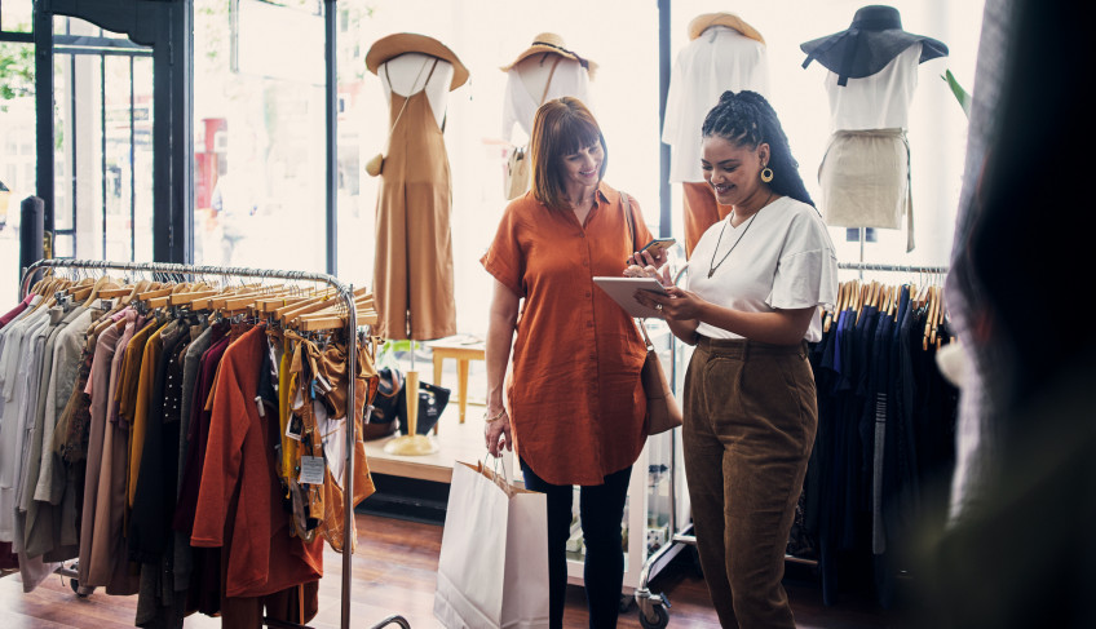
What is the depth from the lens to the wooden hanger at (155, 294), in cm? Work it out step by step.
Opposite edges: (137, 297), (173, 290)
Real size across the line of sight: about 10.7 cm
Size in the image = sqrt((173 - 137)^2 + (297 - 290)^2) = 37 px
Focal length: about 820 px
Distance = focal length * real size / size in the image = 820 * 10.7 / 37 = 237.1 cm
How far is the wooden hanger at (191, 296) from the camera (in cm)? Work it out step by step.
Opposite edges: (168, 301), (218, 293)
Real size across the line of sight: about 14.3 cm
Size in the image = sqrt((218 - 168)^2 + (301 - 293)^2) = 51 px
Distance = focal length * real size / size in the image = 820 * 14.3 / 51 = 229.9 cm
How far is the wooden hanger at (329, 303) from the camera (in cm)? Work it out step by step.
Opposite edges: (279, 317), (367, 289)
Real size across the line of sight: about 24.5 cm
Size in the image = sqrt((367 - 279)^2 + (317 - 289)^2) = 92 px
Distance = focal length * real size / size in the image = 820 * 24.5 / 92 = 218.4 cm
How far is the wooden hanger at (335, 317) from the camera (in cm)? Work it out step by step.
Opposite edges: (297, 328), (373, 307)
Real size across the line of sight: about 21.3 cm
Size in the image = sqrt((373 - 297)^2 + (328 - 307)^2) = 79 px
Distance = focal length * real size / size in the image = 820 * 21.3 / 79 = 221.1 cm
